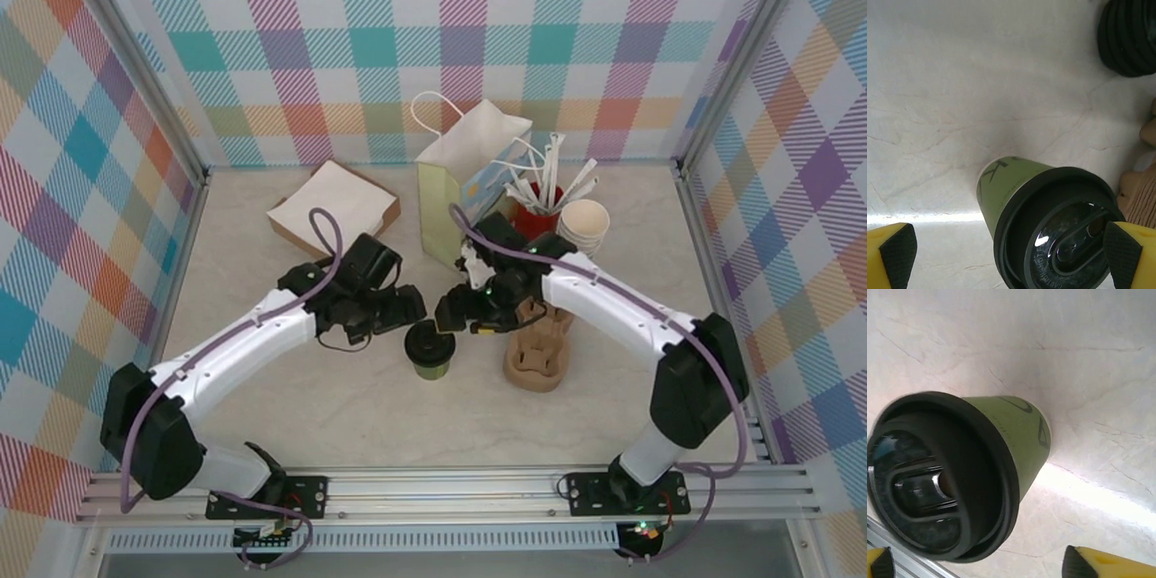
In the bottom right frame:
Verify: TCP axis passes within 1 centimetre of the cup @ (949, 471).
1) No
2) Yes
1) No
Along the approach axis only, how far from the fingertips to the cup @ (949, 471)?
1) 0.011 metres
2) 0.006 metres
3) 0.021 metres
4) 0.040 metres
3) 0.021 metres
